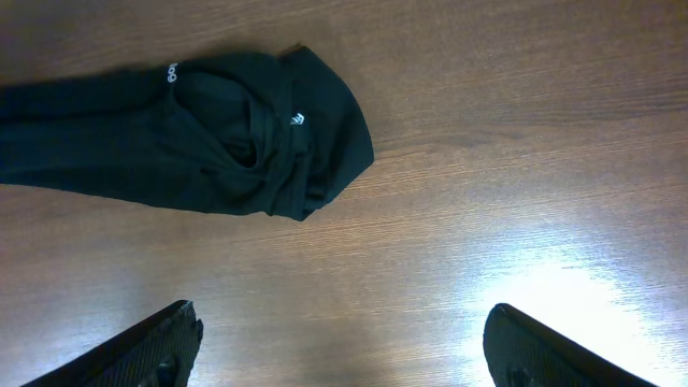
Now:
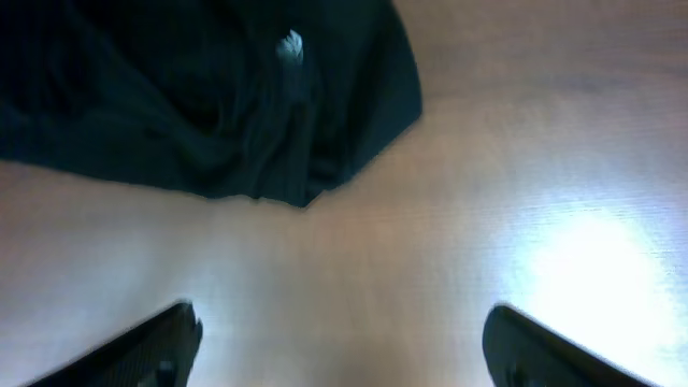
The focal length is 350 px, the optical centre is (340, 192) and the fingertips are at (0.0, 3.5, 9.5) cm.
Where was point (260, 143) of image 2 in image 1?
[276, 176]
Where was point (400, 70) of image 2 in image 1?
[359, 134]
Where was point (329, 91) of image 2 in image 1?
[319, 146]
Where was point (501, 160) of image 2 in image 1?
[423, 187]
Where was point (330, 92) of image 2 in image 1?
[319, 147]
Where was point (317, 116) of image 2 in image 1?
[311, 160]
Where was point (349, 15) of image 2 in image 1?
[330, 104]
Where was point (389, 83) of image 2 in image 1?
[353, 141]
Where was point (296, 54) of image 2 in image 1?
[300, 125]
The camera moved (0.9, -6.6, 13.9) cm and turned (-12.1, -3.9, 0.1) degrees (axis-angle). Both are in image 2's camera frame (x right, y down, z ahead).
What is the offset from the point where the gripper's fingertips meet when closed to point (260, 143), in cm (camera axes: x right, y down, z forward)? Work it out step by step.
Same point in image 1: (276, 176)
Lens distortion: small
With the camera's turn undone = (276, 176) rotated by (12.1, 3.9, -0.1) degrees = (299, 101)
Shift in y = 101 - 143 = -42 px
Pixels from centre = 101 - 192 = -91 px
Depth = (focal length * move down - pixels from centre * move ahead) / shift = (350 * (-6.6) - (-91) * 13.9) / (-42) = (-2310 - (-1264.9)) / (-42) = -1045.1 / (-42) = 24.9 cm
Right of the camera = (x - centre x) * depth / focal length = (260 - 340) * 24.9 / 350 = -5.7 cm
Down from the camera = (y - centre y) * depth / focal length = (143 - 192) * 24.9 / 350 = -3.5 cm
Offset = (right, down, depth) - fingertips = (-5.7, -3.5, 24.9) - (0.0, 3.5, 9.5) = (-5.7, -7.0, 15.4) cm
Between the fingers? no
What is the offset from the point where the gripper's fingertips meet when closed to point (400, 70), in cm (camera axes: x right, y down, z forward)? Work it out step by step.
Same point in image 1: (359, 134)
Lens distortion: small, but the parallax is too slight for a reliable depth
Depth by eye ~ 22.8 cm
Right of the camera = (x - centre x) * depth / focal length = (400 - 340) * 22.8 / 350 = 3.9 cm
Down from the camera = (y - centre y) * depth / focal length = (70 - 192) * 22.8 / 350 = -7.9 cm
Offset = (right, down, depth) - fingertips = (3.9, -7.9, 22.8) - (0.0, 3.5, 9.5) = (3.9, -11.4, 13.3) cm
Between the fingers? no
